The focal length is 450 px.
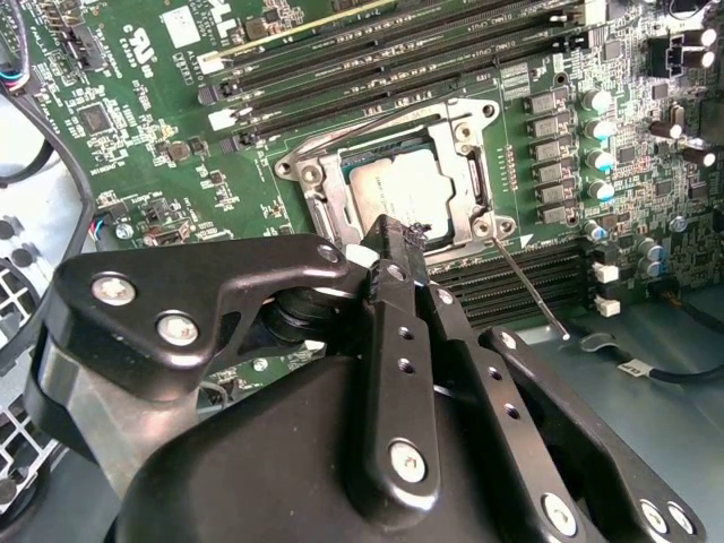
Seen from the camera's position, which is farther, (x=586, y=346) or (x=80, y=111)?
(x=586, y=346)

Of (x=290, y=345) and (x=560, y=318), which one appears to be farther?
(x=560, y=318)

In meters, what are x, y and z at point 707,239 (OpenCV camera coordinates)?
(0.173, -0.015, 0.220)

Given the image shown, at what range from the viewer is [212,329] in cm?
7.5

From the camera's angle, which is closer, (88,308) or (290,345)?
(88,308)

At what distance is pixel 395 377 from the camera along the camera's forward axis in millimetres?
80

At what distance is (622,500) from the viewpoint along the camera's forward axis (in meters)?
0.08

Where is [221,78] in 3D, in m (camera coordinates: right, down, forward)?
(-0.058, -0.079, 0.185)

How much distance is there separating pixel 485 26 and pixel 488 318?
14.0cm

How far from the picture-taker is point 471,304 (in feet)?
0.78

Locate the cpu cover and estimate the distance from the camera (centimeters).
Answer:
(335, 201), 20.6 centimeters

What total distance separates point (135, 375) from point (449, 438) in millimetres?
54

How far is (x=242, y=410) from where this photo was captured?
7.0 centimetres

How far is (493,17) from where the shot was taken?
6.93 inches

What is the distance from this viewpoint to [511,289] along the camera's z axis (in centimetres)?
23.3

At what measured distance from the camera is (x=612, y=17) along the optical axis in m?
0.18

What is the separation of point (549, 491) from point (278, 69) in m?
0.18

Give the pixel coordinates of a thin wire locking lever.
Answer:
(532,289)

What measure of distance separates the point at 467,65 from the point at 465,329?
123 millimetres
